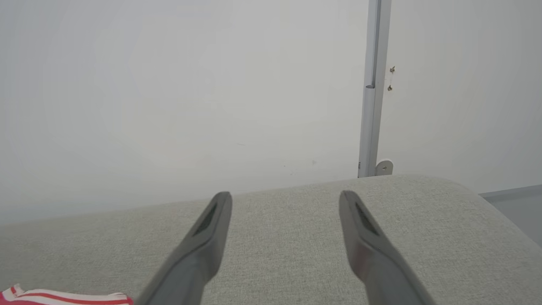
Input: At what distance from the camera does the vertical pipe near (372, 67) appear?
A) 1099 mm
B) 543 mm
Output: B
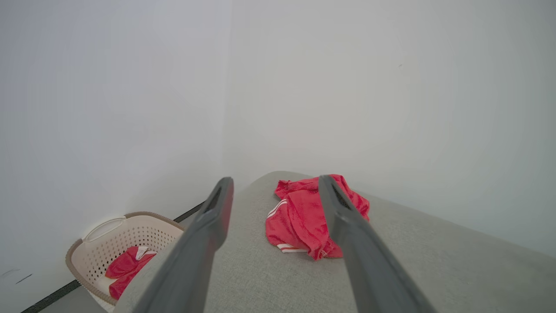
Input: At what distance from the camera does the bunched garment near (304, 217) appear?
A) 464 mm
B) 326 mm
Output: B
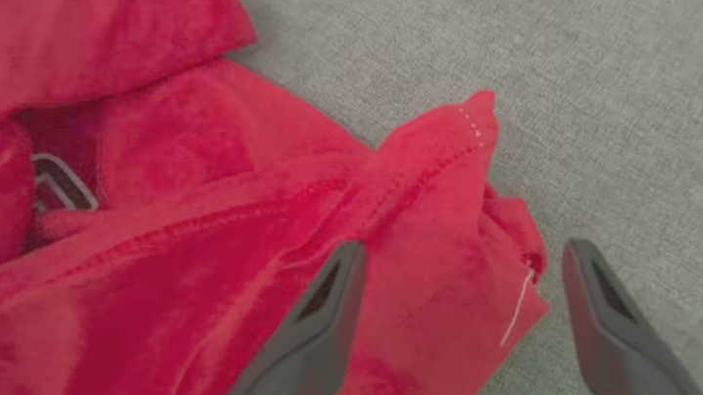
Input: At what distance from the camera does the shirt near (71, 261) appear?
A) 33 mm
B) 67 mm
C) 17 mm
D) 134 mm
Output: D
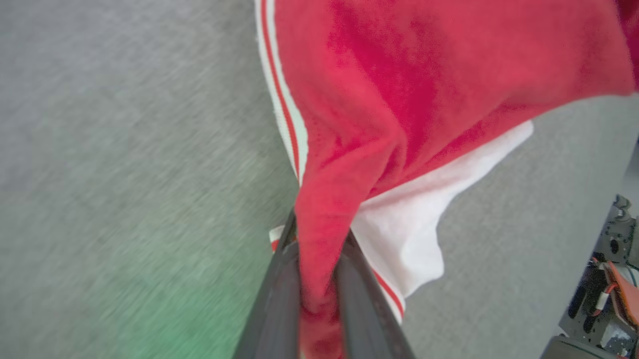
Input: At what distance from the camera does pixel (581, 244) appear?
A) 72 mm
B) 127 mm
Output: B
